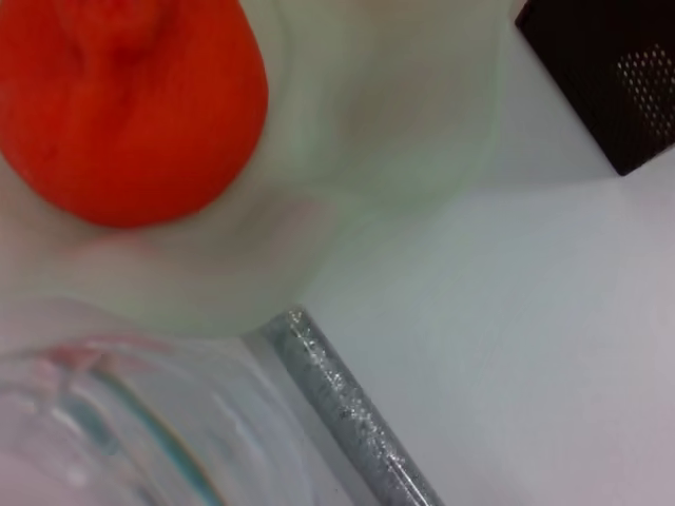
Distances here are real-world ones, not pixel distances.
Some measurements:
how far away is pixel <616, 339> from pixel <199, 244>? 0.142 m.
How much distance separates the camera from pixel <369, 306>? 0.212 m.
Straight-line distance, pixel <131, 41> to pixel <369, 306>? 0.108 m.
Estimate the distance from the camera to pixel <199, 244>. 0.206 m.
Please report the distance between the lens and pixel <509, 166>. 0.230 m.
